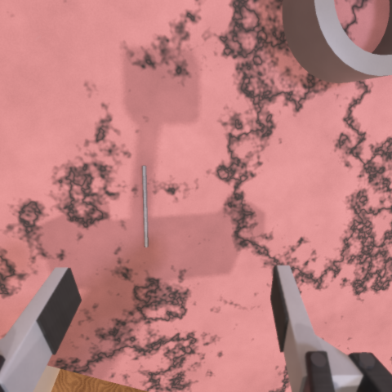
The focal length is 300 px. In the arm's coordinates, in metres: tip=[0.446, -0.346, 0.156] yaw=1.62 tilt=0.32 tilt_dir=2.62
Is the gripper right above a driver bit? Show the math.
Driver bit: pixel (145, 206)
Where the gripper would land: (169, 211)
Gap right in the picture ≈ -0.019 m
Gap up in the picture ≈ 0.006 m
Picture right, in the arm's axes = (cos(yaw), sin(yaw)) = (cos(1.62), sin(1.62)) = (-0.049, 0.999)
Picture up, in the arm's axes = (-sin(yaw), cos(yaw)) = (-0.999, -0.049)
Move = gap right · picture right + gap up · picture up = -0.019 · (-0.049, 0.999) + 0.006 · (-0.999, -0.049) = (-0.005, -0.019) m
Target = tip + move = (0.446, -0.346) + (-0.005, -0.019) = (0.441, -0.365) m
Distance to move = √((-0.005)² + (-0.019)²) = 0.01965 m
Lined up (within 0.02 m)? 0.01965 < 0.02, so yes
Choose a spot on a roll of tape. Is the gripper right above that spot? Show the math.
Roll of tape: pixel (348, 61)
Where the gripper would land: (169, 211)
Gap right in the picture ≈ 0.114 m
Gap up in the picture ≈ 0.107 m
Picture right, in the arm's axes = (cos(yaw), sin(yaw)) = (cos(1.62), sin(1.62)) = (-0.049, 0.999)
Picture up, in the arm's axes = (-sin(yaw), cos(yaw)) = (-0.999, -0.049)
Move = gap right · picture right + gap up · picture up = 0.114 · (-0.049, 0.999) + 0.107 · (-0.999, -0.049) = (-0.112, 0.109) m
Target = tip + move = (0.446, -0.346) + (-0.112, 0.109) = (0.334, -0.237) m
Distance to move = √((-0.112)² + 0.109²) = 0.156 m
Lined up (within 0.02 m)? 0.156 ≥ 0.02, so no
